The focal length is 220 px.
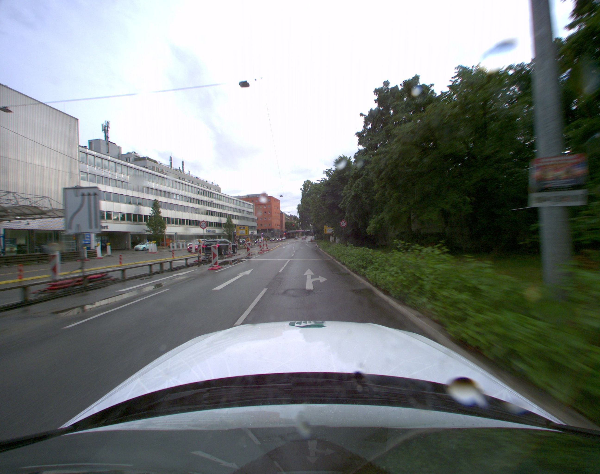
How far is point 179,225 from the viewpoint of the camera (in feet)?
189

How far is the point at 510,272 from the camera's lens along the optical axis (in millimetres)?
6412

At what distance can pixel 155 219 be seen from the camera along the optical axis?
46.0m

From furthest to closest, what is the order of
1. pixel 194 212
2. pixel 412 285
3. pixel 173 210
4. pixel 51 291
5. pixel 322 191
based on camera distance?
pixel 194 212
pixel 173 210
pixel 322 191
pixel 51 291
pixel 412 285

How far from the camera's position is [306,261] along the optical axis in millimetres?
15927

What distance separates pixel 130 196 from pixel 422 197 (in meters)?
53.8

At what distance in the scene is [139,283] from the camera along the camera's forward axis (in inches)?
323

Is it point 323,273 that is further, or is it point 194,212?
point 194,212

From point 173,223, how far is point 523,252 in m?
62.5

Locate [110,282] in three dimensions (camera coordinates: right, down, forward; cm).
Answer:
(-715, 171, 828)

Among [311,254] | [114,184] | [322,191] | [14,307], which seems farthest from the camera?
[114,184]

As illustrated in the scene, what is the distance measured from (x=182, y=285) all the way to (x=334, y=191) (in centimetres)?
1969

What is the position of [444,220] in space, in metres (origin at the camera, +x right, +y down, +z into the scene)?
(9.49, -0.99, 15.16)

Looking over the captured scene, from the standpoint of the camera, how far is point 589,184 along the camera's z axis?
6.00 m

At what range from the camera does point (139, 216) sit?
48.8 metres

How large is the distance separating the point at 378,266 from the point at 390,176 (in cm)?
350

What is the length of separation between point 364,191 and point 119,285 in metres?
13.1

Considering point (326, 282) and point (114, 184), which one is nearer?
point (326, 282)

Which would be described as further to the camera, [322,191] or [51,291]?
[322,191]

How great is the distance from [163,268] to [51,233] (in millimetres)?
35132

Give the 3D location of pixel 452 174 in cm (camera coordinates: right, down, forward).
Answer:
(609, -247, 921)

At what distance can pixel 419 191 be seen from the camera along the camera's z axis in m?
8.70

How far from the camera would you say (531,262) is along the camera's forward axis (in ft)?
24.5
